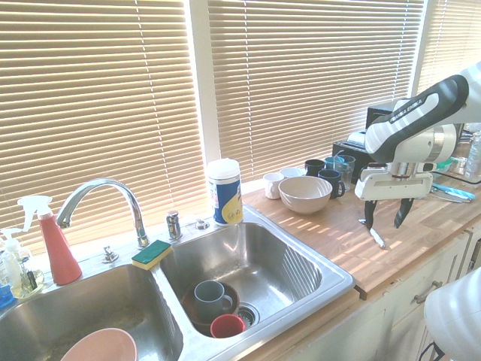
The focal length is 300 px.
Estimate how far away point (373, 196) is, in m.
0.77
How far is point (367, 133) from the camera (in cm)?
64.7
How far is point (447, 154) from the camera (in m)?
0.61
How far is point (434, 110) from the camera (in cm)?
48.1
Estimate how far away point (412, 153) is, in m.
0.61
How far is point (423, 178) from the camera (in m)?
0.77
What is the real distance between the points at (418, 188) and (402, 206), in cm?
6.4
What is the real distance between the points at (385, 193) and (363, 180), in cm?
7.6
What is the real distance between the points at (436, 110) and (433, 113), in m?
0.006
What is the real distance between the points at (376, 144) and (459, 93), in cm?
18.5
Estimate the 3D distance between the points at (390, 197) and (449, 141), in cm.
21.5
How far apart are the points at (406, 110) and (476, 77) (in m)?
0.12
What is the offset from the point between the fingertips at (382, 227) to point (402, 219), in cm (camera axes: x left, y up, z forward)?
-4.7, 2.5, -1.4
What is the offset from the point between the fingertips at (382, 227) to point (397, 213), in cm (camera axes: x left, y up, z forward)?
-3.9, 4.0, -0.5
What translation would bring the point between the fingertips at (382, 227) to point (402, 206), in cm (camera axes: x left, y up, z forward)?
-4.1, 6.1, -2.4
